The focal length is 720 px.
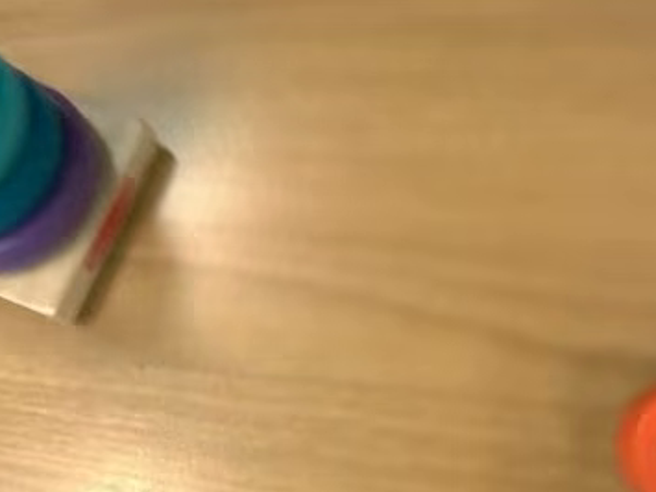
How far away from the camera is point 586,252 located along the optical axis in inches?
10.21

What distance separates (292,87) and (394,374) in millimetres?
125

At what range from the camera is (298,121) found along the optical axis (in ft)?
0.961

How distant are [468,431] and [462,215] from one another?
79mm

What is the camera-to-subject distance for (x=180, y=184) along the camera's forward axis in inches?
11.49

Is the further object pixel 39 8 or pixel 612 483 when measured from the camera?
pixel 39 8

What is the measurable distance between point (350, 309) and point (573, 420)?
8.6cm

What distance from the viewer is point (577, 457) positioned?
0.781 feet

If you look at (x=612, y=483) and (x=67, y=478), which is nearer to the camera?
(x=612, y=483)

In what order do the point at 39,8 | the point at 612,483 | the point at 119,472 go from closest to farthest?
the point at 612,483 → the point at 119,472 → the point at 39,8

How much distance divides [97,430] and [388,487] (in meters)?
0.110

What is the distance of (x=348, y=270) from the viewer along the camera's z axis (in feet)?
0.885

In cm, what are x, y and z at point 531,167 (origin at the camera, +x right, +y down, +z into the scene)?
(7.6, -2.9, 27.2)

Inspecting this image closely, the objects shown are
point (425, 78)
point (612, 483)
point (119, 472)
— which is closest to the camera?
point (612, 483)

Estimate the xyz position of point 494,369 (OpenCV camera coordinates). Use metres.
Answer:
(0.058, 0.043, 0.251)

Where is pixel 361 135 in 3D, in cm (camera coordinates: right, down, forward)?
(1.3, -4.3, 28.7)

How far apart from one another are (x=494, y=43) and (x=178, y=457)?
20.2 centimetres

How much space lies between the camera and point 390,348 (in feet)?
0.847

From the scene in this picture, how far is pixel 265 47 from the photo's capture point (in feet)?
1.006

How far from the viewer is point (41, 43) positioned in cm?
32.5

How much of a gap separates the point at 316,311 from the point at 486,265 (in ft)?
0.211

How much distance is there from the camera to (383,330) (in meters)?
0.261
